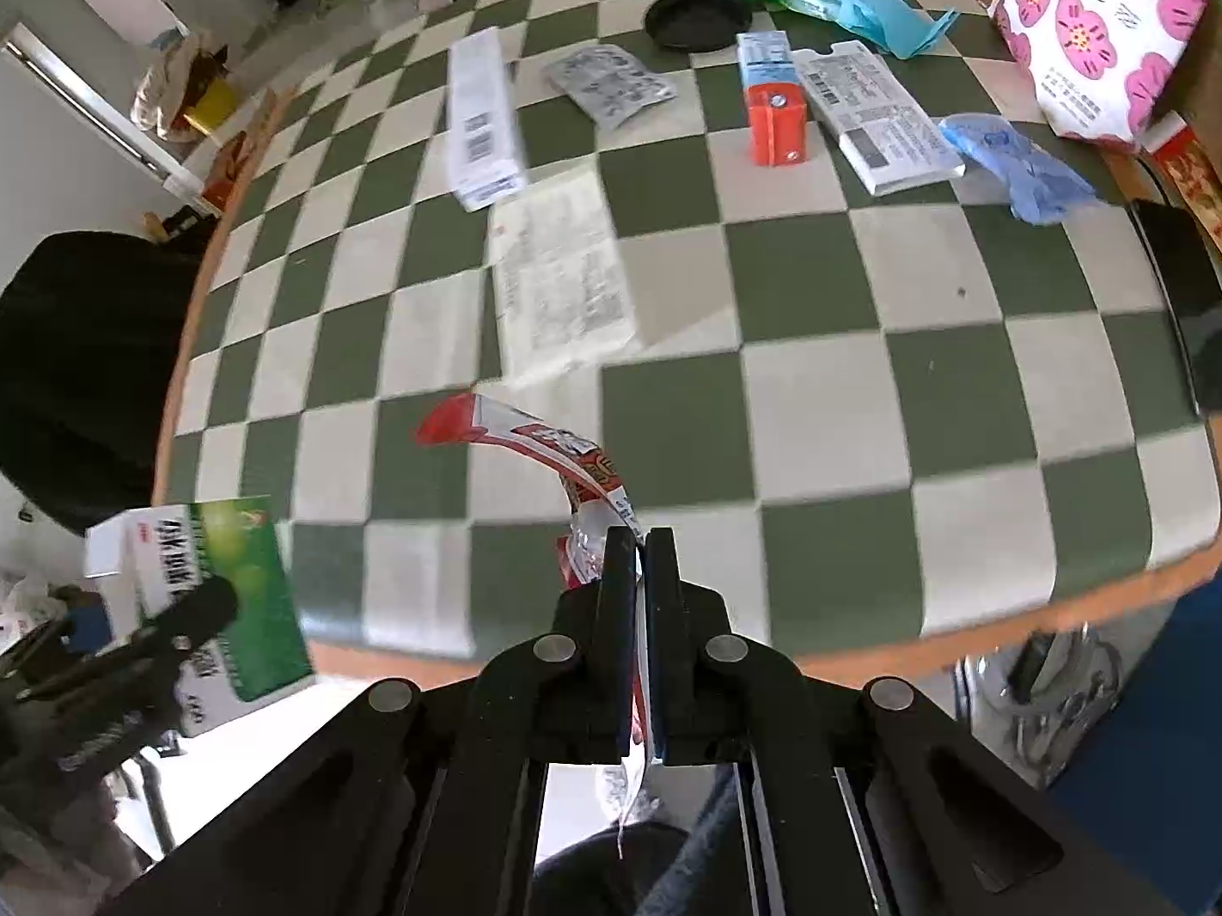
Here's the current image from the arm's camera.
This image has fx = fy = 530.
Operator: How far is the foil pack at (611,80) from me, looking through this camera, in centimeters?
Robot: Depth: 34.3 centimeters.
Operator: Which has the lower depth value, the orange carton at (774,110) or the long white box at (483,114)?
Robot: The orange carton.
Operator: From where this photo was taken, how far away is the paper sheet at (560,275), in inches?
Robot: The paper sheet at (560,275) sits about 11.5 inches away.
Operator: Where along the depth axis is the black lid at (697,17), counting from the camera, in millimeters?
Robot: Approximately 353 millimeters.
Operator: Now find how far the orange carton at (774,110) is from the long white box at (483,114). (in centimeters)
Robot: Around 19.9 centimeters, point to point.
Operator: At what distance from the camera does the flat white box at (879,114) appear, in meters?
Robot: Depth: 0.284 meters.
